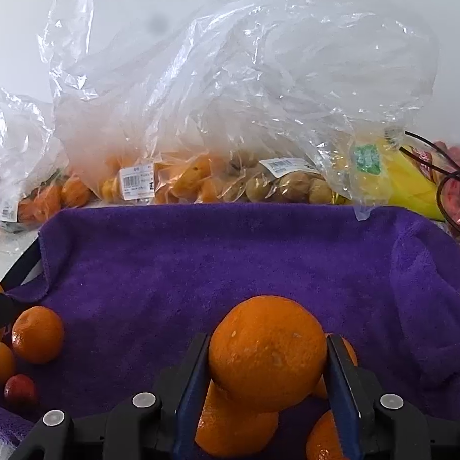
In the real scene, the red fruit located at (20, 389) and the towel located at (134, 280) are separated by 4.9 inches, point to point.
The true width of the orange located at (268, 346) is 1.5 inches.
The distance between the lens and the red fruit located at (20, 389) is 5.1 inches.
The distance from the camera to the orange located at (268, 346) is 3.7 inches.
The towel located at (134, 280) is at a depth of 9.1 inches.
